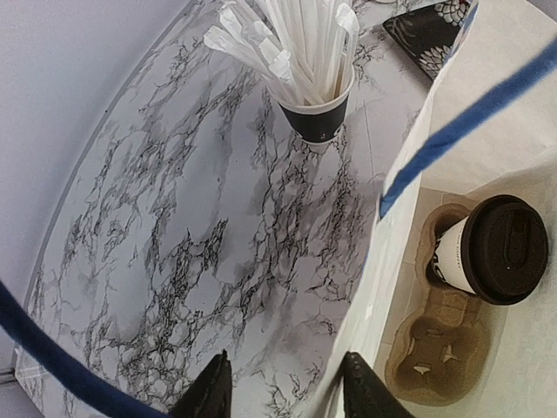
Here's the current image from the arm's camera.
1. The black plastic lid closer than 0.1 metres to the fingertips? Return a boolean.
False
